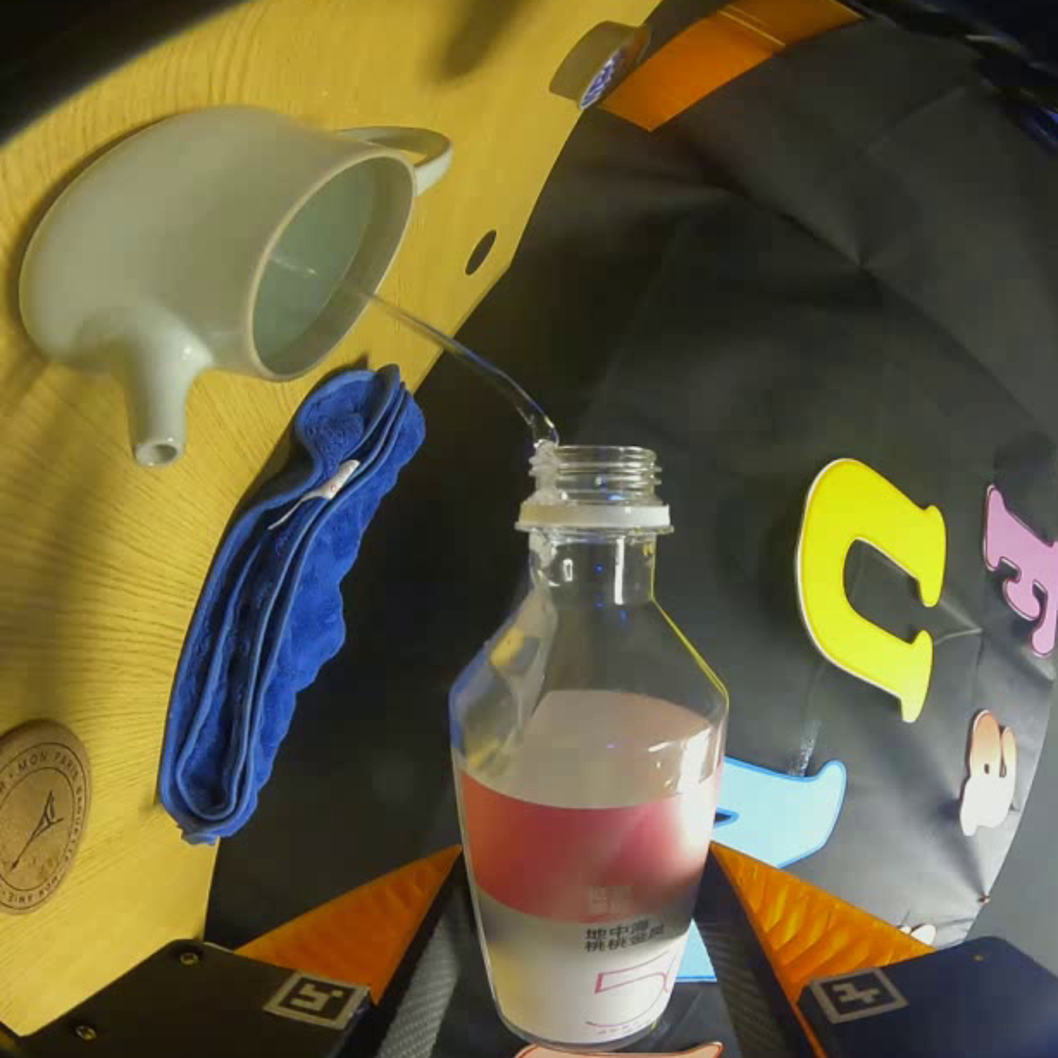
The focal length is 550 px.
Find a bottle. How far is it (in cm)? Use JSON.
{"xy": [590, 702], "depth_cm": 9.7}
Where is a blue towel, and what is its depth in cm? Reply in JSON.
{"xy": [261, 641], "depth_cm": 15.2}
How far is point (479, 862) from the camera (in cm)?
10.7
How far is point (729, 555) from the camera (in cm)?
56.9
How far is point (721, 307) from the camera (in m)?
0.499
